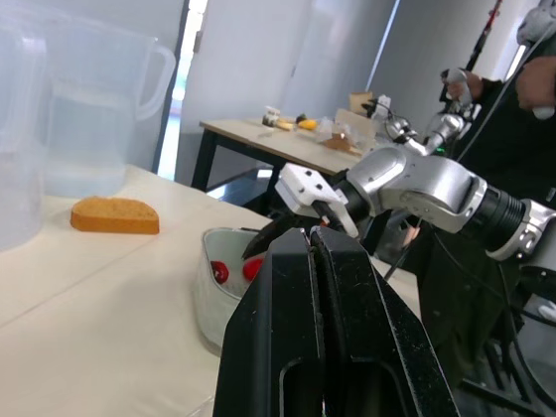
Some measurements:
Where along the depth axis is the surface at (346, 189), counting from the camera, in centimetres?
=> About 37.8 cm.
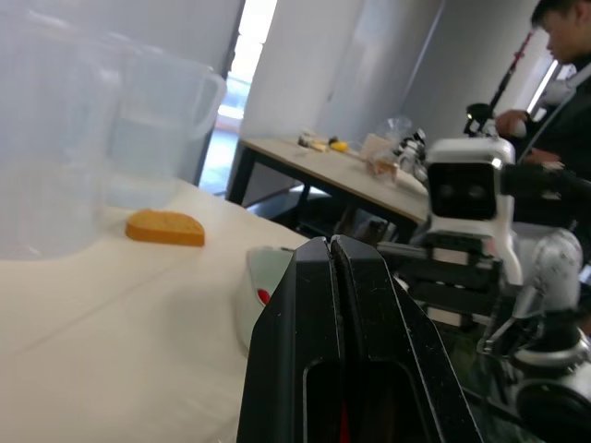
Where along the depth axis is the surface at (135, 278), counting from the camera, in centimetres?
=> About 45.5 cm.
